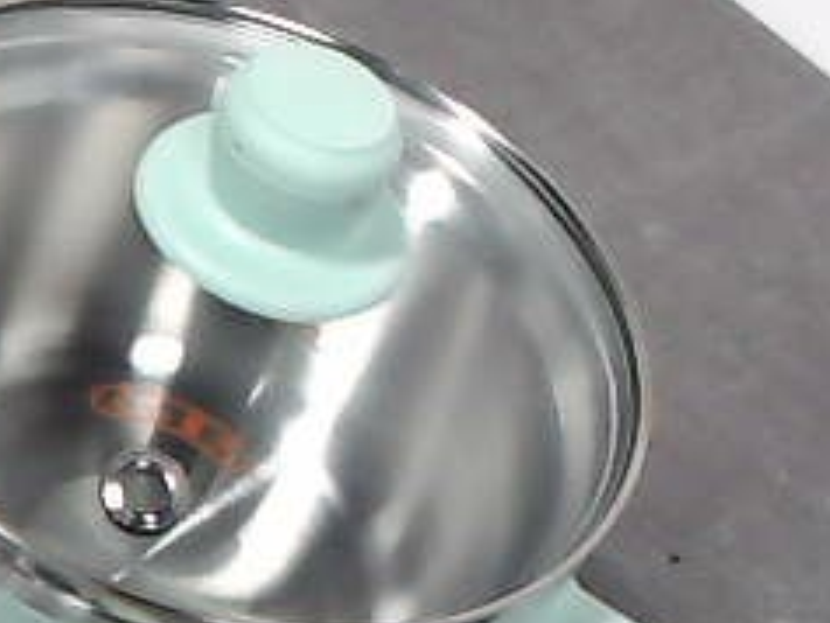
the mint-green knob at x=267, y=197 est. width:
0.04 meters
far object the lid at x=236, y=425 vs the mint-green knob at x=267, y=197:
the lid
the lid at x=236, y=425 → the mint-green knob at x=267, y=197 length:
0.07 meters
